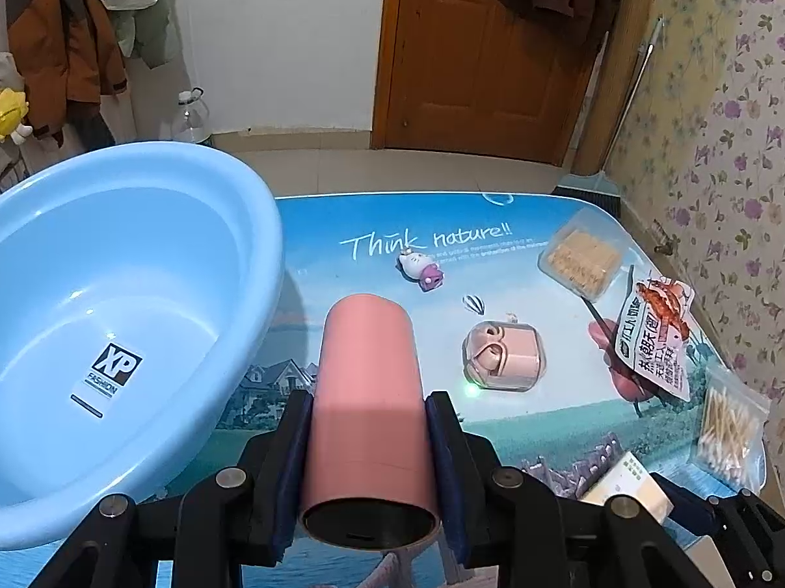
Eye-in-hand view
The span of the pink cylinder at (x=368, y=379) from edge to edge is 3 centimetres.
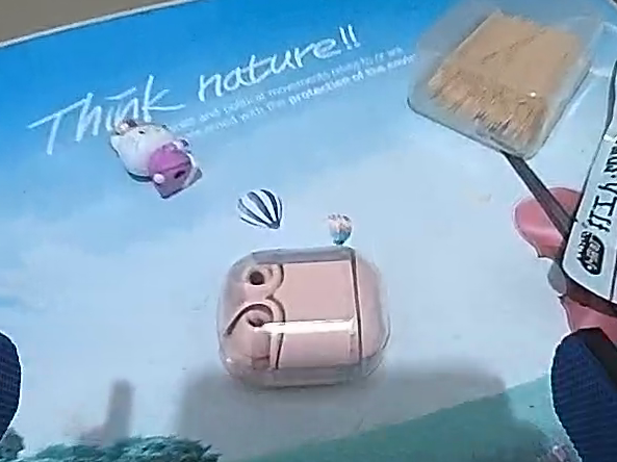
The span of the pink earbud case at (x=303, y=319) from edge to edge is 5 centimetres.
